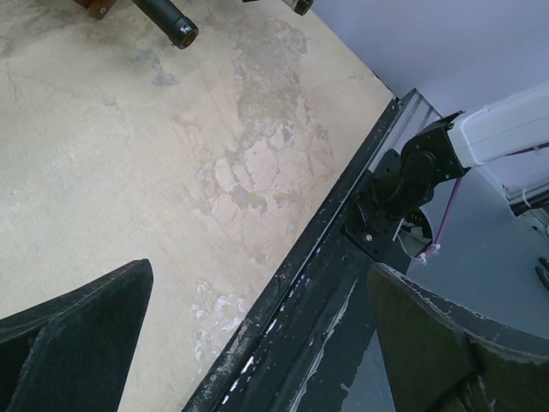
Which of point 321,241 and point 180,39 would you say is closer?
point 180,39

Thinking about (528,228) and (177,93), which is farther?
(528,228)

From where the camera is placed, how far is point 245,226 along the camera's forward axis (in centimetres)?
42.0

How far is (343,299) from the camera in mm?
437

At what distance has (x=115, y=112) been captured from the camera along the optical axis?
39.6cm

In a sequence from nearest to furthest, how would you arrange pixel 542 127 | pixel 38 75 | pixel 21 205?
pixel 21 205 → pixel 542 127 → pixel 38 75

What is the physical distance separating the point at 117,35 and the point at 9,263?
11.22 inches

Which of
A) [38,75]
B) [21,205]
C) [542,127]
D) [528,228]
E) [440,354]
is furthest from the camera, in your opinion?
[528,228]

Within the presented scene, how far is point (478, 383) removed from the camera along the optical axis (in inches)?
2.66

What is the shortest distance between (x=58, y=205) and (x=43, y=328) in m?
0.291

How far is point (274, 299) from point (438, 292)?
0.261m

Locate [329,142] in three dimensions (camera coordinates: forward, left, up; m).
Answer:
(0.545, -0.082, 0.093)

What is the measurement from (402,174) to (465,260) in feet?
0.728

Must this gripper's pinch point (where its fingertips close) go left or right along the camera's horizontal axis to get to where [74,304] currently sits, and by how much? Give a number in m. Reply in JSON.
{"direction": "left", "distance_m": 0.046}

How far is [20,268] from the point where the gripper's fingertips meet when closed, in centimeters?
25.3

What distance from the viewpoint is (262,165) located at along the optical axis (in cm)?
46.6

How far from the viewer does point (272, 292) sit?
1.320 ft

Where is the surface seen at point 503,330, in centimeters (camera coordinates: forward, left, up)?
(8.0, -5.1, -2.7)

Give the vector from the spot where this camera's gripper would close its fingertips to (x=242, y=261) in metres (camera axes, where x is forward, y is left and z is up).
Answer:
(0.252, 0.029, -0.035)

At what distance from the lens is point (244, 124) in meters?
0.479

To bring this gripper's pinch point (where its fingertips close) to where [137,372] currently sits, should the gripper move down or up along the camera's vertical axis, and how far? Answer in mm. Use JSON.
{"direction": "down", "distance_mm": 115}

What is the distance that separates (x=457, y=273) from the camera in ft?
1.827

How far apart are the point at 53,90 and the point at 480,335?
16.66 inches

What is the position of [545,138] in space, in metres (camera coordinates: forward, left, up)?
(0.347, -0.258, 0.064)

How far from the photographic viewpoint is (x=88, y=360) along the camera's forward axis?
98mm

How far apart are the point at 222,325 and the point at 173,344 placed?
5.0cm

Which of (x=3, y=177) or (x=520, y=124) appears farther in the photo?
(x=520, y=124)
